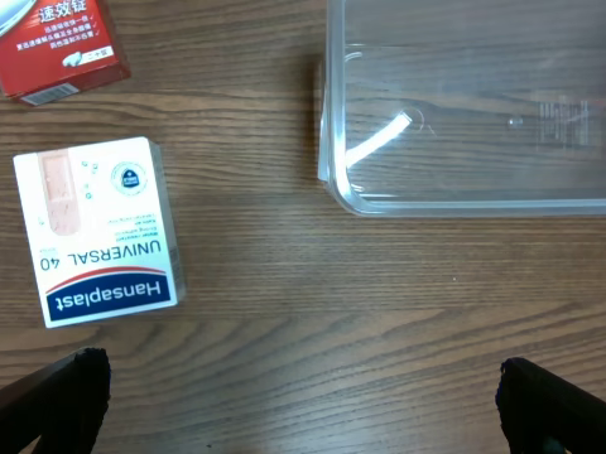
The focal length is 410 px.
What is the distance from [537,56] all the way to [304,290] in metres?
0.251

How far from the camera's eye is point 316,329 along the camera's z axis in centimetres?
30.2

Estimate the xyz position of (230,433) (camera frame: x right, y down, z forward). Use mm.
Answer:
(-53, 151, 298)

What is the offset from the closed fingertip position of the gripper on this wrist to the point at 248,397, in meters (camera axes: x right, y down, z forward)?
(-0.039, 0.091, 0.204)

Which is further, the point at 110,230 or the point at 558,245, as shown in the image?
the point at 558,245

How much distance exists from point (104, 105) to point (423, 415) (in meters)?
0.326

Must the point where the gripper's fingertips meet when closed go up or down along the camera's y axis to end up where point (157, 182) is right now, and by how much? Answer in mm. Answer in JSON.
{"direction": "up", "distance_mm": 62}

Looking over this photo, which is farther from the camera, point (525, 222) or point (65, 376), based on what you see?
point (525, 222)

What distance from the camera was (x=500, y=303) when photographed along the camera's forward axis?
12.50 inches

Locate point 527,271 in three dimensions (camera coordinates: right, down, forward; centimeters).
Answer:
(17.5, 3.5, 31.9)

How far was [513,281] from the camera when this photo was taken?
1.043 feet

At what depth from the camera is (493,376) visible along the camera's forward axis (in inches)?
12.57

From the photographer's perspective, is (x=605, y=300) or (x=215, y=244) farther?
(x=605, y=300)

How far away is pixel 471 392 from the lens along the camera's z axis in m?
0.318

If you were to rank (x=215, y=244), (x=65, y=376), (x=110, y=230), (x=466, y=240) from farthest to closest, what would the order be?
(x=466, y=240)
(x=215, y=244)
(x=110, y=230)
(x=65, y=376)

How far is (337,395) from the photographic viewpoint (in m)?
0.306

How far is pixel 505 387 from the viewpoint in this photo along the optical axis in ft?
0.307

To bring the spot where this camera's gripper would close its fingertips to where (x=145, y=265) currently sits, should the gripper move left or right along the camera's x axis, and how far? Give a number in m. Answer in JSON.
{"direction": "left", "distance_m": 0.096}

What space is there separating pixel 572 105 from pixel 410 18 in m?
0.144

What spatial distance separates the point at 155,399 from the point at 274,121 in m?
0.216

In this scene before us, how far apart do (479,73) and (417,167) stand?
0.085 metres

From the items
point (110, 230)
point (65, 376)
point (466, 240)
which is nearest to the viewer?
point (65, 376)

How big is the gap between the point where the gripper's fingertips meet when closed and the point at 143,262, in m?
0.186

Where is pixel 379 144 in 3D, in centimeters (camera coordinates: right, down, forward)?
(5.6, -6.1, 30.1)

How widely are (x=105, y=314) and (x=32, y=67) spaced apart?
0.518 feet

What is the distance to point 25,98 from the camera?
25.6cm

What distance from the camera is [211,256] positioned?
0.956ft
